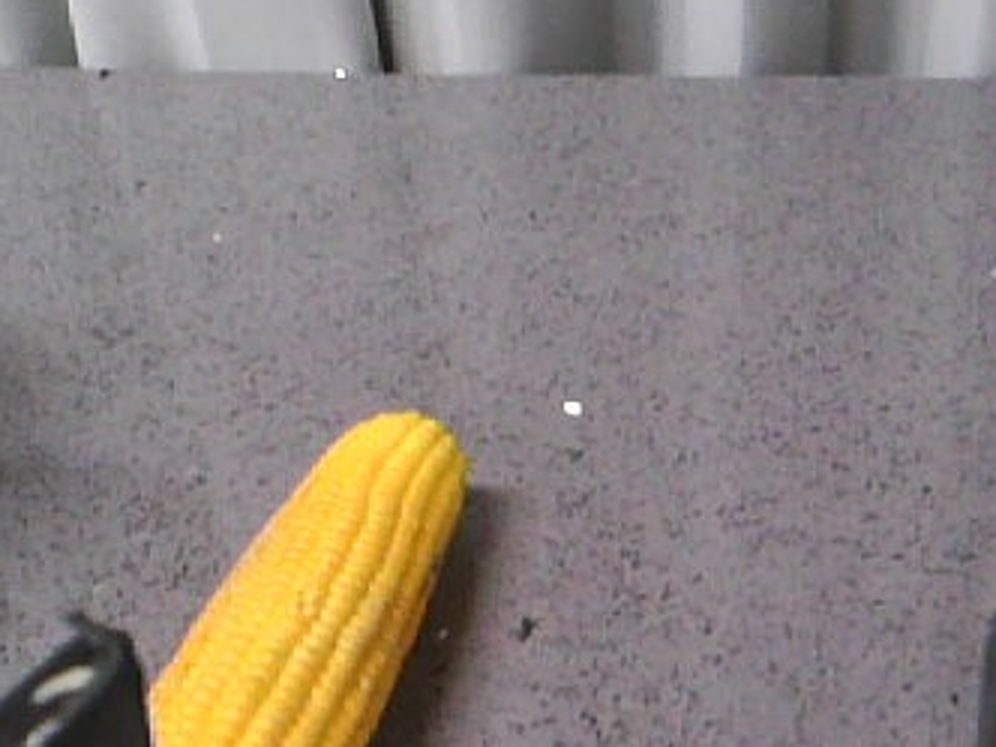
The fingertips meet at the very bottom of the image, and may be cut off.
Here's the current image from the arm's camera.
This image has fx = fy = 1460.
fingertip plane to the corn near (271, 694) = 17.6 cm
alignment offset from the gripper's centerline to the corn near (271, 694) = left: 6.2 cm / down: 11.9 cm
